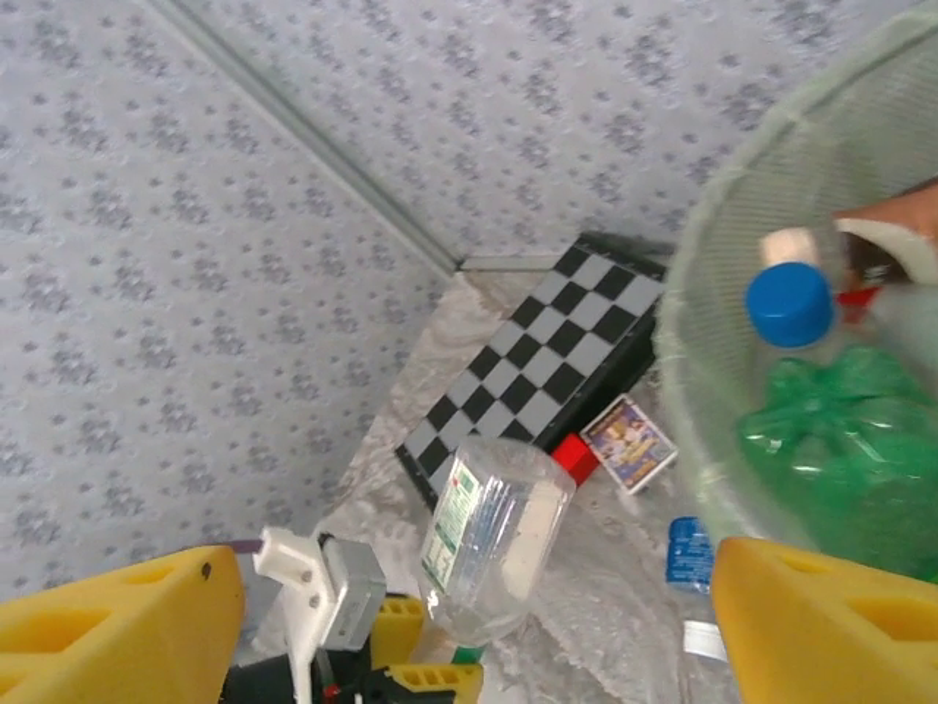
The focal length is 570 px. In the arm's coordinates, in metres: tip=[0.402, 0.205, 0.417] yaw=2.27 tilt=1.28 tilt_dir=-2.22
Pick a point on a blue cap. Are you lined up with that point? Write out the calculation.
Blue cap: at (787, 304)
Where the gripper would land if lowered straight down: below the picture
Offset right in the picture ≈ 0.064 m
Offset up in the picture ≈ 0.125 m
Picture right, in the arm's axes = (cos(yaw), sin(yaw)) = (cos(2.27), sin(2.27)) = (-0.644, 0.765)
Picture up, in the arm's axes = (-sin(yaw), cos(yaw)) = (-0.765, -0.644)
Move = offset right × picture right + offset up × picture up = 0.064 × (-0.644, 0.765) + 0.125 × (-0.765, -0.644) = (-0.137, -0.032) m
Target = tip + move = (0.402, 0.205) + (-0.137, -0.032) = (0.265, 0.173) m
Distance to move = √((-0.137)² + (-0.032)²) = 0.141 m
Lined up (within 0.02 m)? 0.141 ≥ 0.02, so no
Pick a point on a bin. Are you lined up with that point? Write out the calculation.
Bin: at (704, 294)
Where the gripper would land if lowered straight down: below the picture
Offset right in the picture ≈ 0.039 m
Offset up in the picture ≈ 0.149 m
Picture right, in the arm's axes = (cos(yaw), sin(yaw)) = (cos(2.27), sin(2.27)) = (-0.644, 0.765)
Picture up, in the arm's axes = (-sin(yaw), cos(yaw)) = (-0.765, -0.644)
Move = offset right × picture right + offset up × picture up = 0.039 × (-0.644, 0.765) + 0.149 × (-0.765, -0.644) = (-0.139, -0.066) m
Target = tip + move = (0.402, 0.205) + (-0.139, -0.066) = (0.263, 0.139) m
Distance to move = √((-0.139)² + (-0.066)²) = 0.154 m
Lined up (within 0.02 m)? 0.154 ≥ 0.02, so no
